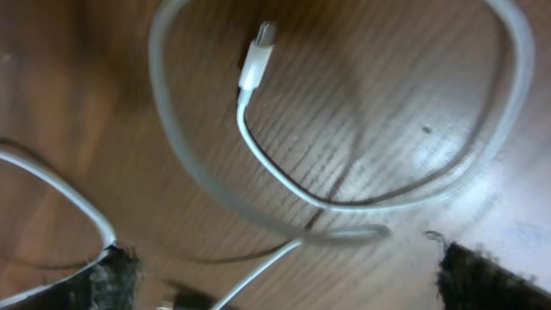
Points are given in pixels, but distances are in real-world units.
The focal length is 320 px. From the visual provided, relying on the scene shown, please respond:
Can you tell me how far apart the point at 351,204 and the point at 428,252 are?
4.9 cm

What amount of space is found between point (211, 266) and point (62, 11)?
132 mm

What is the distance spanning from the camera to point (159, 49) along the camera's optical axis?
4.72 inches

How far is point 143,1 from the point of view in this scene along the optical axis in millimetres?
112

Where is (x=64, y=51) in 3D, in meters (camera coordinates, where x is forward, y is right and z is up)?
(0.123, -0.080, 0.039)

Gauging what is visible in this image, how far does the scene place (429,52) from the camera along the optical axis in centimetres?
11.3

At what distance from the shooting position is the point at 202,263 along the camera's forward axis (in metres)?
0.172

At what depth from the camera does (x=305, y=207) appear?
0.149 m

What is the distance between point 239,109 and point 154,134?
0.039 m

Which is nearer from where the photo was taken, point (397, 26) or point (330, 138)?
point (397, 26)

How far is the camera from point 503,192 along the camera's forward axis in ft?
0.450

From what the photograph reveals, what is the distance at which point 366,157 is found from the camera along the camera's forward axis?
0.134 meters

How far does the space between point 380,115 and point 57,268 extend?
194 mm

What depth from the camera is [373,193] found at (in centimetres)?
14.3

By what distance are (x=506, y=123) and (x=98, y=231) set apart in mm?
195

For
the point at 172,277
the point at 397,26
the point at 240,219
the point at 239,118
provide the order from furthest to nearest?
the point at 172,277 > the point at 240,219 > the point at 239,118 > the point at 397,26

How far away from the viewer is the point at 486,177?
134mm

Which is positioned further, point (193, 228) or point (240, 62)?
point (193, 228)

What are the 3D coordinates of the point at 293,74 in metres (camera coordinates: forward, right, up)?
(0.120, 0.007, 0.030)

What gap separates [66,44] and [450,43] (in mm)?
140

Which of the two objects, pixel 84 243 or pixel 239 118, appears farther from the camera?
pixel 84 243

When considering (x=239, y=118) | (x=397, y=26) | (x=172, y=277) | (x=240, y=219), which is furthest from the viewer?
(x=172, y=277)

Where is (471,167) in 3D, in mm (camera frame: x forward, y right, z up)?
(133, 83, -5)
